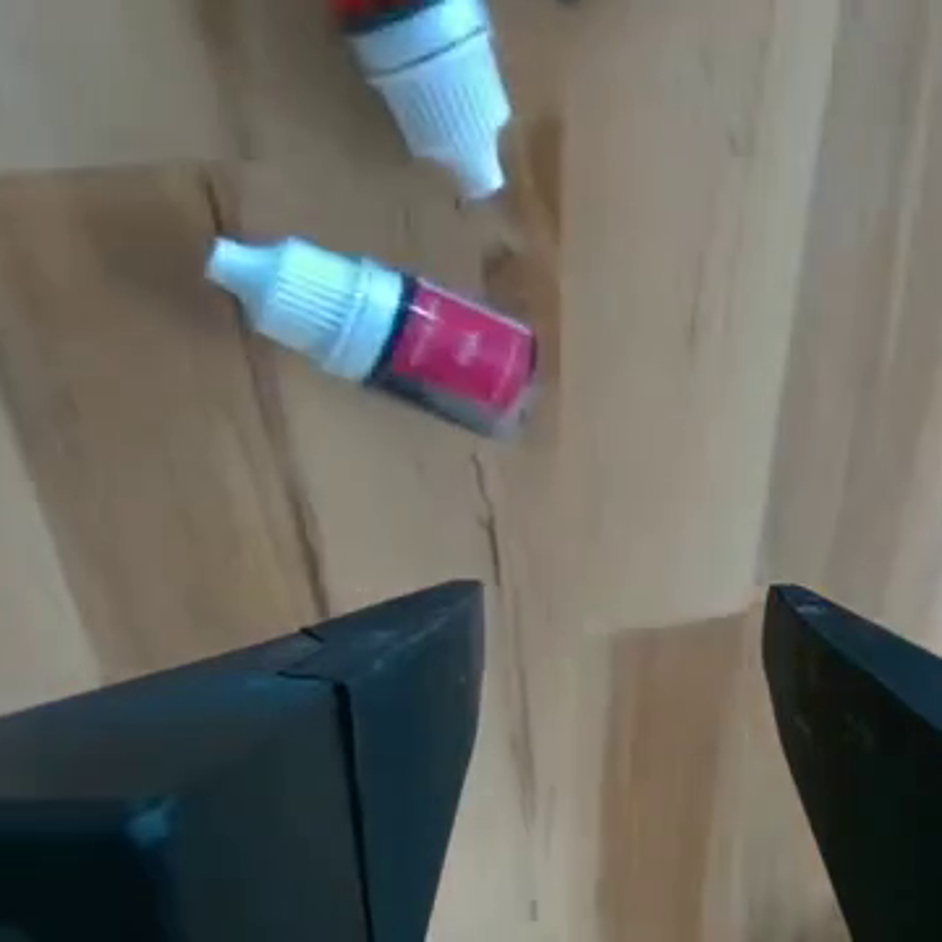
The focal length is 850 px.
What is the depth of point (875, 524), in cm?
19.3
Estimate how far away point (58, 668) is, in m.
0.157
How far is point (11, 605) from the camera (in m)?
0.147
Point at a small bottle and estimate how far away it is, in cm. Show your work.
Location: (396, 336)
Edges: (211, 260), (531, 389)
Size in pixels = √((531 − 211)² + (389 − 260)²) = 345 px
Real size ≈ 5.2 cm
Distance from the camera = focal length × real size ÷ size in pixels = 850 × 5.2 ÷ 345 = 12.8 cm
